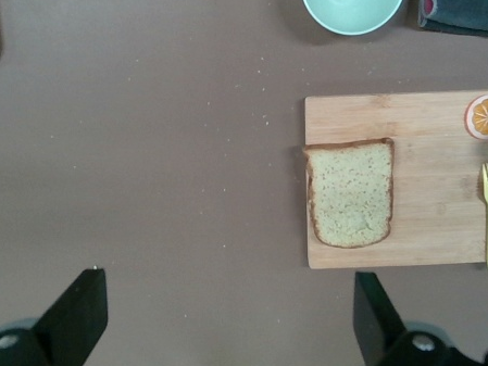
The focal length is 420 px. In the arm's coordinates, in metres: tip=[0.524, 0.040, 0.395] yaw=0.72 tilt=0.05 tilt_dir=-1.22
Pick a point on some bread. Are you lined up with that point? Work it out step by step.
Bread: at (350, 175)
Going straight down, the gripper lands at: (257, 125)
Gap right in the image ≈ 0.119 m
Gap up in the image ≈ -0.060 m
Image right, in the arm's axes = (cos(yaw), sin(yaw)) = (cos(0.72), sin(0.72)) = (0.752, 0.659)
Image up, in the arm's axes = (-sin(yaw), cos(yaw)) = (-0.659, 0.752)
Move = gap right × image right + gap up × image up = 0.119 × (0.752, 0.659) + (-0.060) × (-0.659, 0.752) = (0.129, 0.033) m
New position = tip + move = (0.524, 0.040) + (0.129, 0.033) = (0.653, 0.073) m
Distance to move = √(0.129² + 0.033²) = 0.133 m
Lined up (within 0.02 m)? 0.133 ≥ 0.02, so no
